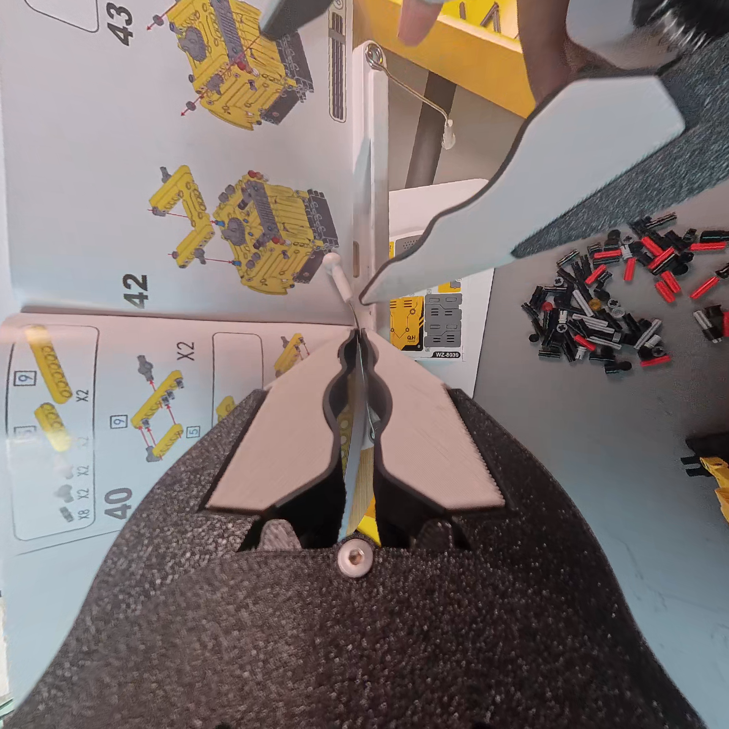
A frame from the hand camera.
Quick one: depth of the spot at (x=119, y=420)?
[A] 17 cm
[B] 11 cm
B

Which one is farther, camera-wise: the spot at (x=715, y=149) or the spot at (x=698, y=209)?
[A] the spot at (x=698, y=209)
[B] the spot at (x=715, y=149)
A

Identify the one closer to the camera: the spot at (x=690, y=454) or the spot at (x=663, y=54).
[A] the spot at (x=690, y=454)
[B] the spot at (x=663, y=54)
B

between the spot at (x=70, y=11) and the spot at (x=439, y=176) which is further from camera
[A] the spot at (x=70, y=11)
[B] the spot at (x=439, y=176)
B

